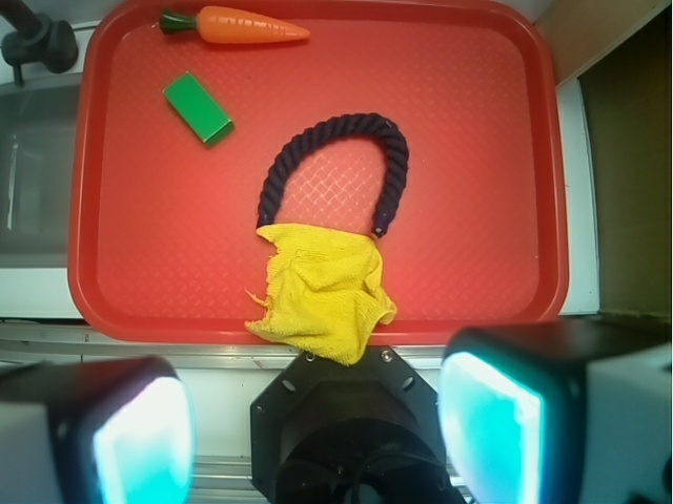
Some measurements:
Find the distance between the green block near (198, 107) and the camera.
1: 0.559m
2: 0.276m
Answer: 2
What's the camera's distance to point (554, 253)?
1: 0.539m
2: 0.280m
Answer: 2
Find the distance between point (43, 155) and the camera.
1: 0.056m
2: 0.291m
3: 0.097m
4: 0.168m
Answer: 2
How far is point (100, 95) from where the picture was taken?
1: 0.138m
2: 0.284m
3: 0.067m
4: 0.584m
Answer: 2
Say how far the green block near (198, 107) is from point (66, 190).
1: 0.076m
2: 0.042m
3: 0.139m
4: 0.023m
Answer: 3
